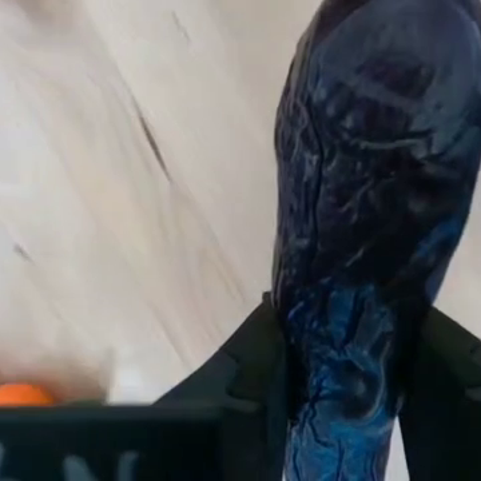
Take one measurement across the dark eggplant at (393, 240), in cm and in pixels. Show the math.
Physical span ~ 3.3 cm
Opposite edges: (277, 237), (457, 242)
Span in the image = sqrt((457 - 277)**2 + (242 - 237)**2) = 180 px
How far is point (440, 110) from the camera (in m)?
0.067
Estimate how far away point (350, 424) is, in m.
0.089
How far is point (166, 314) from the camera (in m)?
0.213
